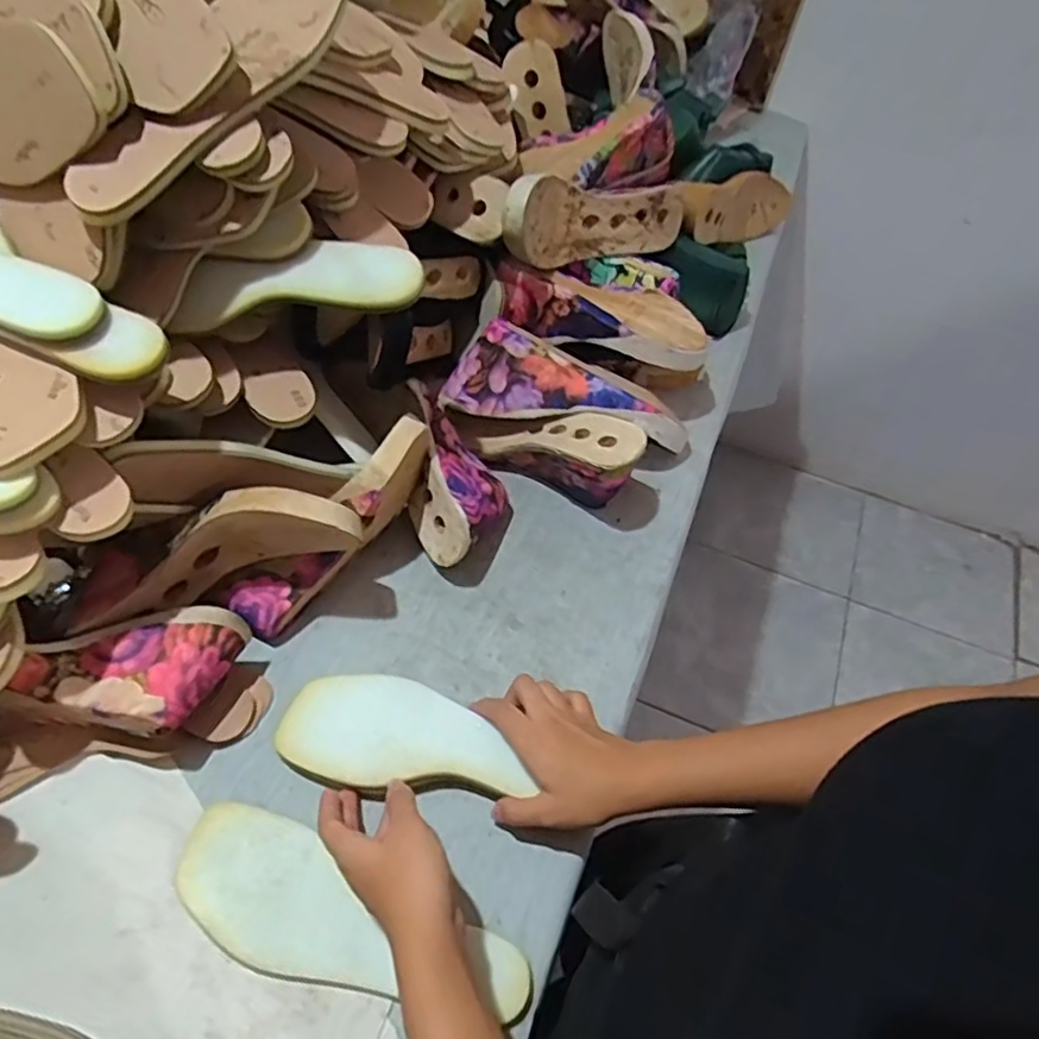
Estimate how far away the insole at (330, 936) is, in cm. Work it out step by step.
Edges: (189, 834), (514, 1021)
Physical size ≈ 25.0 cm
Size in pixels = √((514 − 189)² + (1021 − 834)²) = 375 px
Focal length ≈ 700 px
Distance = focal length × physical size ÷ size in pixels = 700 × 25.0 ÷ 375 = 46.7 cm
